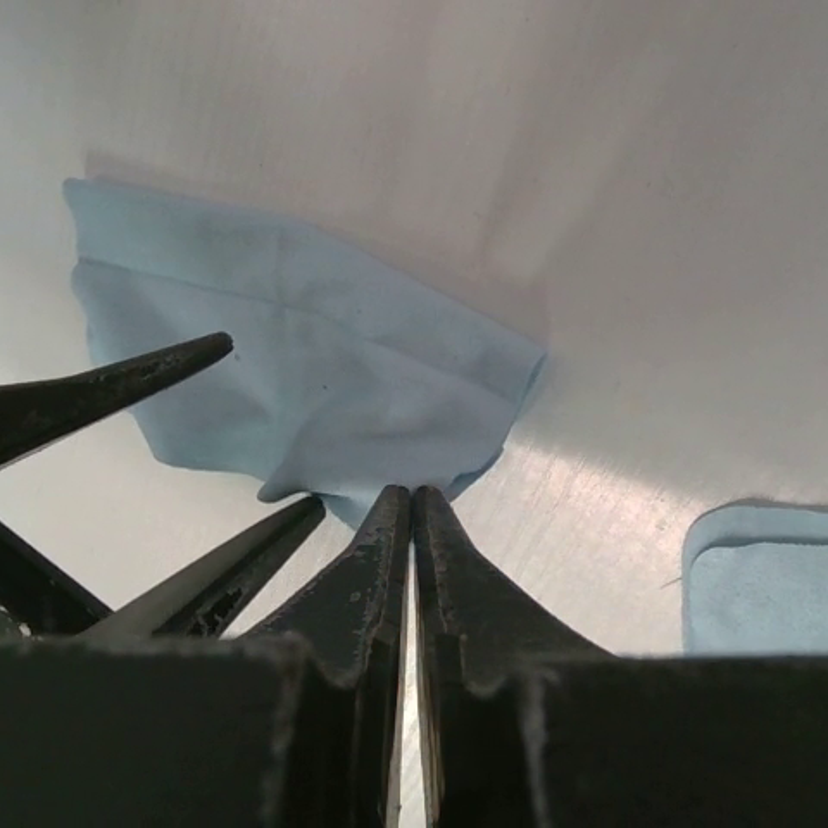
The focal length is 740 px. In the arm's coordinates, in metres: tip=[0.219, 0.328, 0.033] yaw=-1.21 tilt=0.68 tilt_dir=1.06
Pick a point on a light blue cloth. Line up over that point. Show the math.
Light blue cloth: at (366, 392)
Where the gripper would land: (461, 453)
Offset right in the picture ~ -0.023 m
Offset up in the picture ~ 0.012 m
Picture right, in the arm's axes = (cos(yaw), sin(yaw)) = (cos(-1.21), sin(-1.21)) = (0.353, -0.936)
Picture up, in the arm's axes = (-sin(yaw), cos(yaw)) = (0.936, 0.353)
Move = offset right * picture right + offset up * picture up = -0.023 * (0.353, -0.936) + 0.012 * (0.936, 0.353) = (0.003, 0.026) m
New position = tip + move = (0.219, 0.328) + (0.003, 0.026) = (0.222, 0.354) m
Distance to move = sqrt(0.003**2 + 0.026**2) = 0.026 m
Already lined up (within 0.02 m)? 0.026 >= 0.02, so no
